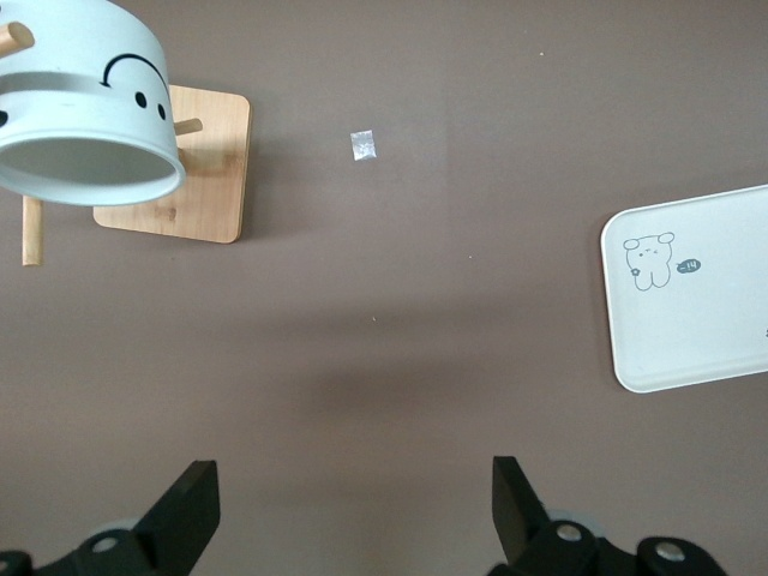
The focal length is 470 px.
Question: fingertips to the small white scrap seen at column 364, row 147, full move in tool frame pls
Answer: Left by 1.6 centimetres, up by 19.3 centimetres and forward by 36.8 centimetres

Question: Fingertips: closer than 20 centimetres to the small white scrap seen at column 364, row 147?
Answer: No

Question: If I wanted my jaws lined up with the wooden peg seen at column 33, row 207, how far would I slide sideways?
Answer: Left by 20.8 centimetres

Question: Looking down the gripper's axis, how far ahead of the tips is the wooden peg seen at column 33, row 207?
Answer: Approx. 12.9 centimetres

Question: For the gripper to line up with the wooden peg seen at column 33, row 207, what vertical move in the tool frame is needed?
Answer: Up by 10.4 centimetres

